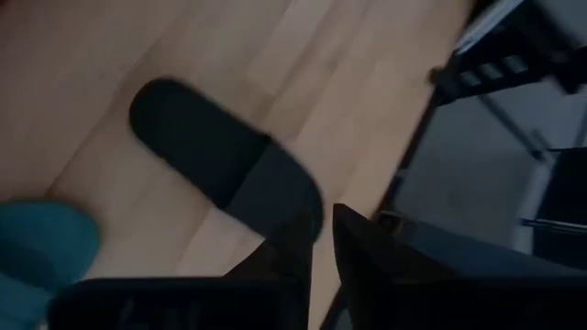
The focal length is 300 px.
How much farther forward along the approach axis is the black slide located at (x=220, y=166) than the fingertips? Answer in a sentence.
It's 0.193 meters.
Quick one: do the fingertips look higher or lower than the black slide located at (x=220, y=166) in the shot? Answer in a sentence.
The fingertips are lower in the shot.
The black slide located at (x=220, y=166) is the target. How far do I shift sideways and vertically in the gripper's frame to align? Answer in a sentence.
The gripper should go 0.088 meters left and 0.048 meters down.
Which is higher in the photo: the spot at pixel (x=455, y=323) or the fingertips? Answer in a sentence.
The fingertips are higher in the photo.
